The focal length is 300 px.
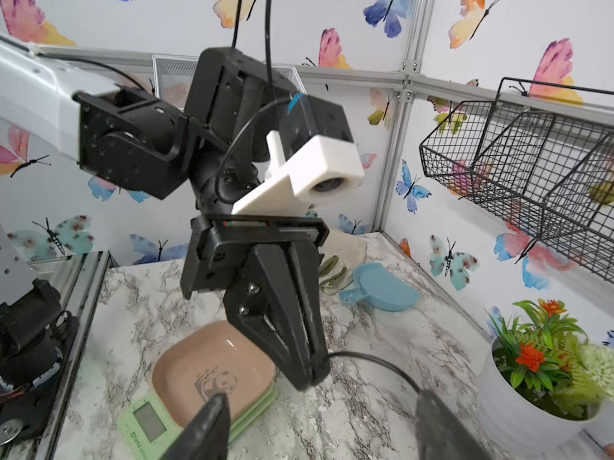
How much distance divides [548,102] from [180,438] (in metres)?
0.583

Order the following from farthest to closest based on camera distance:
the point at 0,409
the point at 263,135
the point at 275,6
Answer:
the point at 275,6
the point at 0,409
the point at 263,135

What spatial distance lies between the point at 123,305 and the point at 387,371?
0.503 m

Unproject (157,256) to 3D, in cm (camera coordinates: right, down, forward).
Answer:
(-37.3, 6.3, 77.0)

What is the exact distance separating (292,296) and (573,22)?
1.897 feet

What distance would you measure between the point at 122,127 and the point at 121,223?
1.901ft

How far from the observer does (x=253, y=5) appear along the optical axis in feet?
1.995

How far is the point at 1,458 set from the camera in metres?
0.369

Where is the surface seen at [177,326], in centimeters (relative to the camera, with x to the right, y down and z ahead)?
(-23.4, 16.4, 55.4)

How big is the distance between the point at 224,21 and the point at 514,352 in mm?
716

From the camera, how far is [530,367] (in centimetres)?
35.4

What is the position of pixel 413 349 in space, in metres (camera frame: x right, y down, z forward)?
(0.196, 0.205, 0.550)

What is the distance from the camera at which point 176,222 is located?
0.748 m

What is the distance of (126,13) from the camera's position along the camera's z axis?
0.551 metres

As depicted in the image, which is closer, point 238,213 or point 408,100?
point 238,213

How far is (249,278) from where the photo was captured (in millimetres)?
178

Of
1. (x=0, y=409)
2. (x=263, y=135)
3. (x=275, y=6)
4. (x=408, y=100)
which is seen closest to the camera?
(x=263, y=135)

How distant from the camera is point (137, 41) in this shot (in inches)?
22.53

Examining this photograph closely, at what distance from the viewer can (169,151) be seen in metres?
0.226

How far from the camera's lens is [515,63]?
0.524 m

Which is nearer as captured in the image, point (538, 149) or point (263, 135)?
point (263, 135)

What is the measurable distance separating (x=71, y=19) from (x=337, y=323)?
68.1 cm

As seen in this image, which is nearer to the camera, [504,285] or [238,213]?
[238,213]
